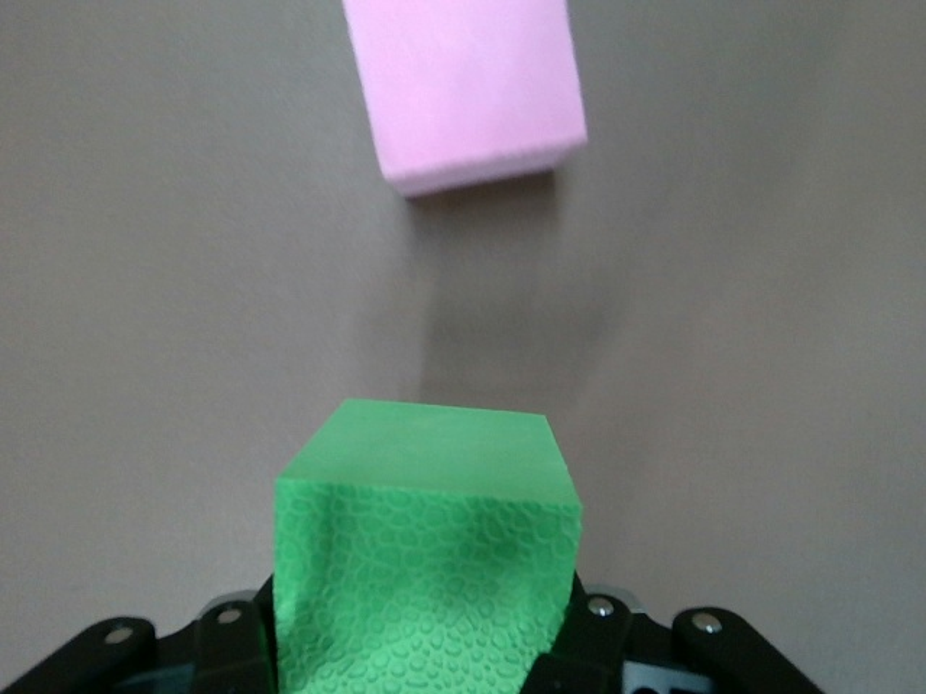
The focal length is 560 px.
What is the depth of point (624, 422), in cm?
23.4
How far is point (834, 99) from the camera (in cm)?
21.0
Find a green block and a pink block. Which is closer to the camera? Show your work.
Green block: pixel (421, 555), depth: about 10.2 cm
Pink block: pixel (466, 87), depth: about 15.4 cm
Comparison: 10.2 < 15.4
Answer: green block
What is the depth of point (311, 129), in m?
0.21
